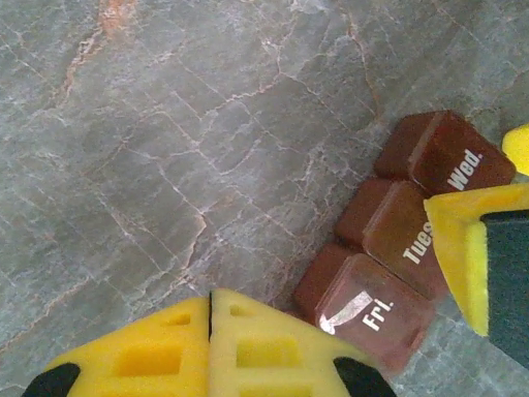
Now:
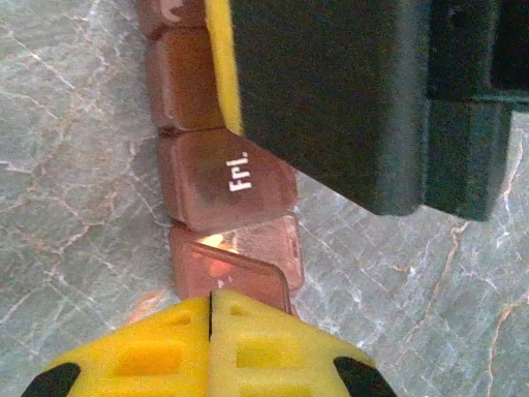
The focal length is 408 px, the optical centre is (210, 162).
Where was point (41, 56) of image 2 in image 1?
[272, 215]
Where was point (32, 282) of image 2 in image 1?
hidden
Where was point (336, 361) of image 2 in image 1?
on the gripper
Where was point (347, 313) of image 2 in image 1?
out of view
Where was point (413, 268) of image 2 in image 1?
out of view
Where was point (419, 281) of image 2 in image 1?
out of view
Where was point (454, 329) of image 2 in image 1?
out of view
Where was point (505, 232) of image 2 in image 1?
out of view
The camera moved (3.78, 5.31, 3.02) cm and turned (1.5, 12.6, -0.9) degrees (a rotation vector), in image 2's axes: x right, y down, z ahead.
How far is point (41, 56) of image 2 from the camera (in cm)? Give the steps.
Match in image 1: (272, 215)
Lens distortion: small
With the camera's turn undone = (272, 215) rotated by (-1.5, -12.6, 0.9) degrees = (181, 226)
Shift in y = 226 - 56 = 170 px
Pixels from centre = 226 - 162 = 64 px
Depth = (focal length * move down - pixels from centre * move ahead) / shift = (408 * 5.31 - 64 * 3.02) / 170 = (2166.48 - 193.28) / 170 = 1973.2 / 170 = 11.6 cm
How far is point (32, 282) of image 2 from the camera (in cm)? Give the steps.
Match in image 1: hidden, so can't triangulate
Depth ~ 11.6 cm
